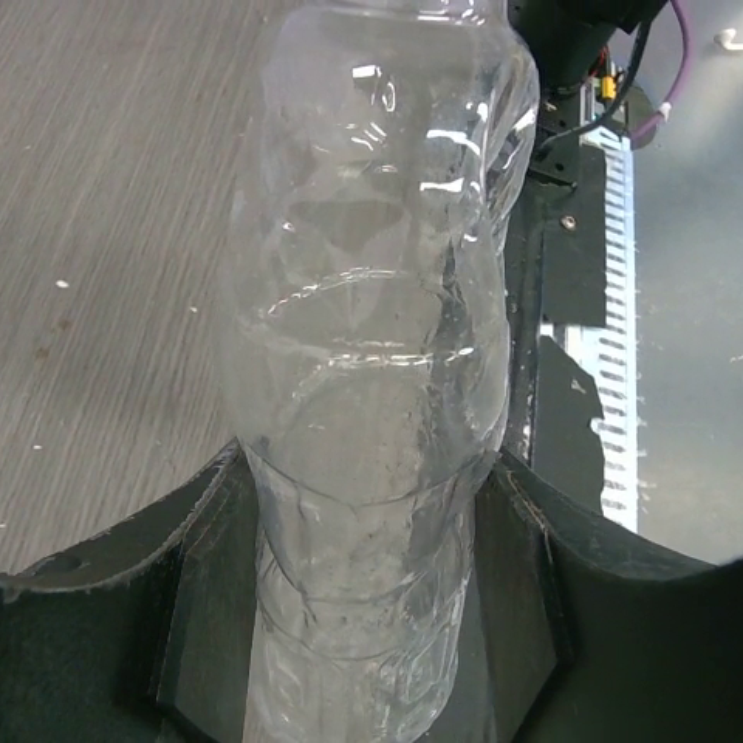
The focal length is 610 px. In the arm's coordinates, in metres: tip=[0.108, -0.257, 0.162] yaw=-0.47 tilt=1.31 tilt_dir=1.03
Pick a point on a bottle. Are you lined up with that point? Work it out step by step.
Bottle: at (392, 127)
Where the gripper would land if lowered vertically: (368, 449)
Error right in the picture ≈ -0.014 m (measured in the arm's xy plane; from this camera angle, the point appears right of the landing spot)
Error up in the picture ≈ 0.026 m
Picture right, in the arm's axes = (cos(yaw), sin(yaw)) = (cos(-0.47), sin(-0.47)) = (0.892, -0.453)
Picture up, in the arm's axes = (-sin(yaw), cos(yaw)) = (0.453, 0.892)
Move = error right × picture right + error up × picture up = -0.014 × (0.892, -0.453) + 0.026 × (0.453, 0.892) = (-0.001, 0.030) m
Goal = tip + move = (0.108, -0.257) + (-0.001, 0.030) = (0.107, -0.227) m
Length of the move = √((-0.001)² + 0.030²) = 0.030 m
Lined up (within 0.02 m)? 0.030 ≥ 0.02, so no
